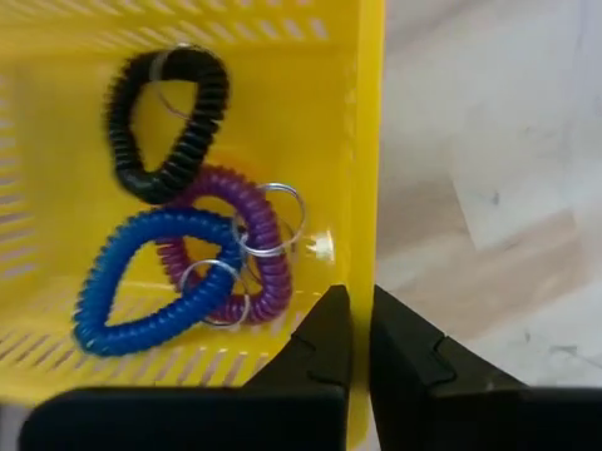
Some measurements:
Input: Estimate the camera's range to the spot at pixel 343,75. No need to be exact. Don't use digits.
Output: one hundred fifty-seven millimetres
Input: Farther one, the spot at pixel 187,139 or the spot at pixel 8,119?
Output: the spot at pixel 8,119
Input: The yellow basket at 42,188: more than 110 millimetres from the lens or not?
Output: yep
